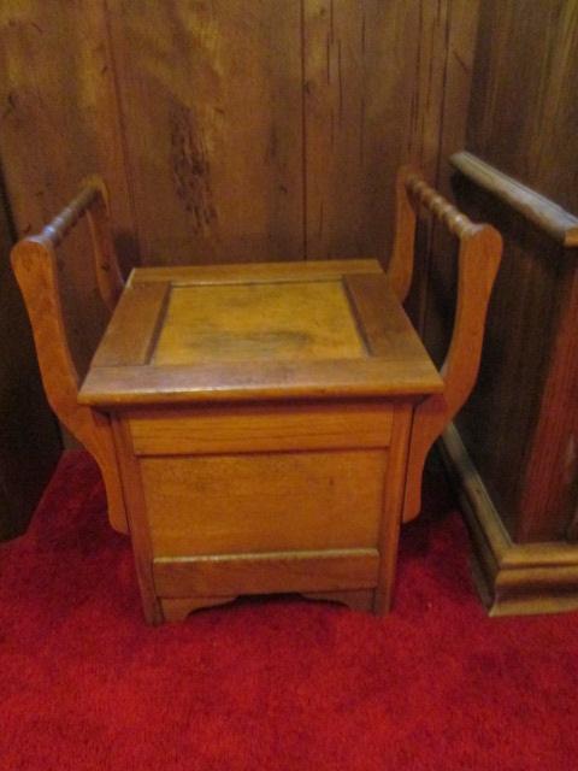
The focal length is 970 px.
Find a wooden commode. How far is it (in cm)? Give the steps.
Location: (259, 408)
Edge pixels: (60, 416), (465, 398)
Size in pixels = √((465 - 60)² + (416 - 398)²) = 405 px
Physical size ≈ 56.9 cm
Distance from the camera = focal length × physical size / size in pixels = 970 × 56.9 / 405 = 136.3 cm
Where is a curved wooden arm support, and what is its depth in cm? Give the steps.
Location: (54, 330)
Edge pixels: (59, 215), (114, 528)
Size in pixels = √((114 - 59)² + (528 - 215)²) = 318 px
Physical size ≈ 42.4 cm
Distance from the camera = focal length × physical size / size in pixels = 970 × 42.4 / 318 = 129.3 cm
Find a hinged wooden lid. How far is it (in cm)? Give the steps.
Location: (257, 336)
Edge pixels: (101, 343), (412, 333)
Size in pixels = √((412 - 101)² + (343 - 333)²) = 311 px
Physical size ≈ 44.2 cm
Distance from the camera = focal length × physical size / size in pixels = 970 × 44.2 / 311 = 137.9 cm
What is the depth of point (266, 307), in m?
1.480
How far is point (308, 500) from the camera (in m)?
1.382
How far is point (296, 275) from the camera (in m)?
1.585
